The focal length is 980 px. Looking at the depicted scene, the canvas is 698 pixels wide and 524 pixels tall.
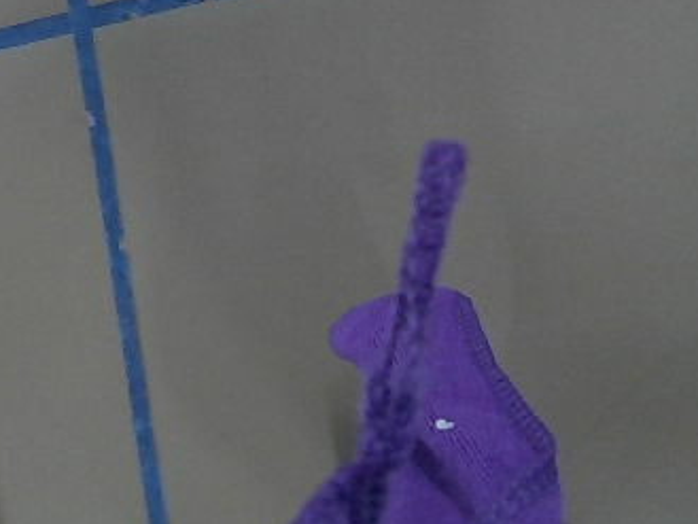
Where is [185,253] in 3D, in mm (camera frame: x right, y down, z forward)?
(-73, -4, 432)

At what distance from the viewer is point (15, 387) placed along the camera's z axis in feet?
1.49

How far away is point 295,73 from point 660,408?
198mm

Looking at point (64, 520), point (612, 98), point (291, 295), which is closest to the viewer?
point (612, 98)

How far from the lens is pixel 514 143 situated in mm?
401

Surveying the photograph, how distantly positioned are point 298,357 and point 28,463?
0.15m

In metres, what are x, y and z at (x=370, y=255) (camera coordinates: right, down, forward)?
(0.009, -0.003, 0.416)

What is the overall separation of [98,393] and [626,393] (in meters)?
0.23

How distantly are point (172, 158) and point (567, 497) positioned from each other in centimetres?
21.8

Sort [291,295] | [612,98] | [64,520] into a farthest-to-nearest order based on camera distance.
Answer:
1. [64,520]
2. [291,295]
3. [612,98]

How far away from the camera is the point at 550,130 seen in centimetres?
39.8

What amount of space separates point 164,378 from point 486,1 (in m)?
0.21

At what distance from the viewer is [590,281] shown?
39.9cm

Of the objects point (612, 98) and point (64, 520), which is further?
point (64, 520)

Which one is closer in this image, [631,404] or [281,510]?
[631,404]

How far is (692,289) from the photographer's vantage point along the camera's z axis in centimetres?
39.2

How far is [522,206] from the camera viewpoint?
15.83 inches

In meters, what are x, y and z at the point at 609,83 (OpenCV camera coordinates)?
(0.099, -0.068, 0.392)

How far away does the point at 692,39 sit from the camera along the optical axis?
0.39 m

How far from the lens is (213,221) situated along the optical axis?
1.406ft

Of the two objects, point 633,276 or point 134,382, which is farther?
point 134,382

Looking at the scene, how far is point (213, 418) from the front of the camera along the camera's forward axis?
1.429 feet

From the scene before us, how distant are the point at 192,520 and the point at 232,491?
0.03 meters
